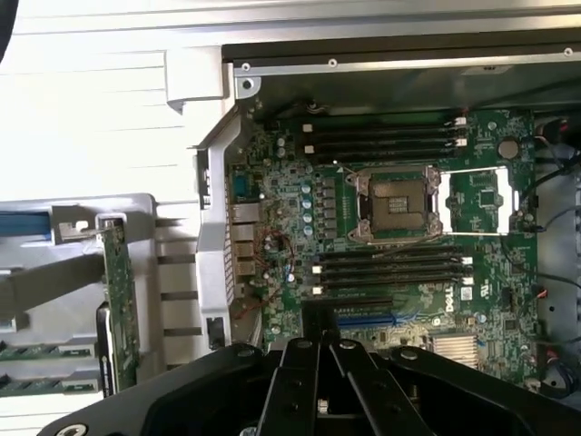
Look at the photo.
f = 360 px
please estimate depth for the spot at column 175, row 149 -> 38 cm
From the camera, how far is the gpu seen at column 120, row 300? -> 32 cm
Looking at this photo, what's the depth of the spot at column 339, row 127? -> 35 cm
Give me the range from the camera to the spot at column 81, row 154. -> 38 cm
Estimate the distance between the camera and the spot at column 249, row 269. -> 34 cm
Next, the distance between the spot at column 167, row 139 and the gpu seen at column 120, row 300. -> 17 cm
